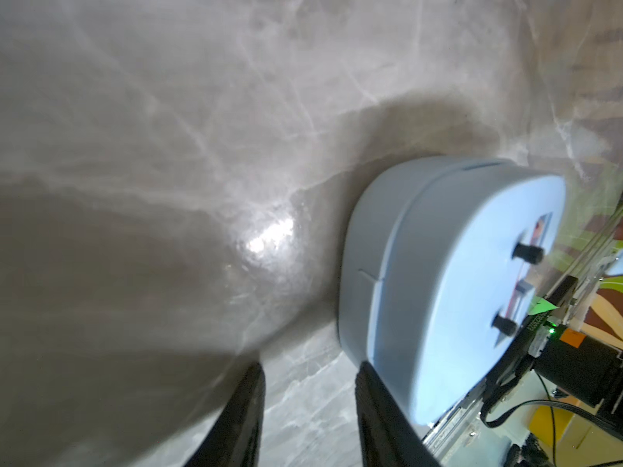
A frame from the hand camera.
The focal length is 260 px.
[request] distance camera point (184, 383)
Roughly is fine.
[reply] 81 millimetres
[request] I'd like to know how much farther point (363, 337) is than point (209, 160) from where the camera is. Roughly is fine.
[reply] 30 millimetres
[request] Is point (305, 378) located more distant from the camera compared to point (433, 346)?
[reply] yes
[request] what is distance of point (318, 428) to the camera
Roughly is fine.
[reply] 132 millimetres
[request] Work out how far point (377, 216) is from the camera's viewpoint. Roughly is fine.
[reply] 88 millimetres
